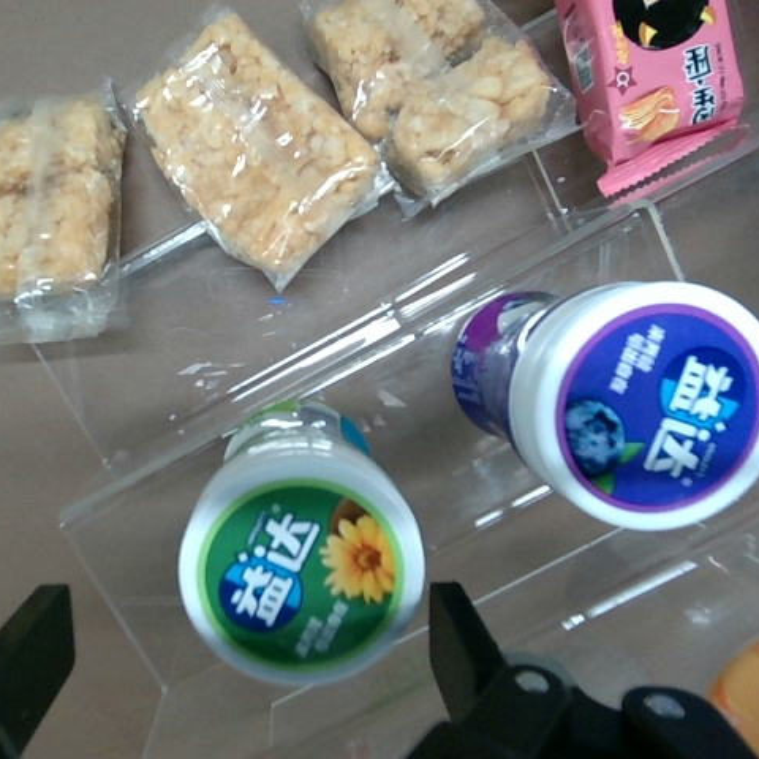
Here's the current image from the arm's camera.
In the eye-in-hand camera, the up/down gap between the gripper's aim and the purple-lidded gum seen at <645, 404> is 51 mm up.
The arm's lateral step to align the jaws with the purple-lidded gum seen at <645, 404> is 84 mm to the right.
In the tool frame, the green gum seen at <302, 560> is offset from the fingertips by 12 mm to the right, 17 mm up and 20 mm back.
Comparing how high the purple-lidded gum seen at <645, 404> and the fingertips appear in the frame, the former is higher.
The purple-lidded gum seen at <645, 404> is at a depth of 128 mm.
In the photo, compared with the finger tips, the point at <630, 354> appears higher.
